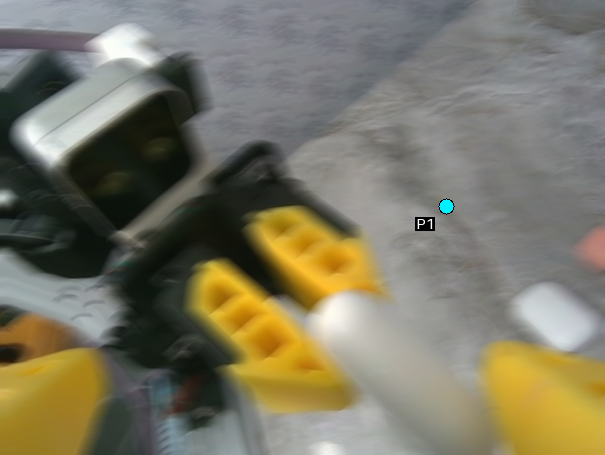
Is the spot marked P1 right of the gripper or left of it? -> right
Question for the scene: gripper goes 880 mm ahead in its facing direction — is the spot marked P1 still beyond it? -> nope
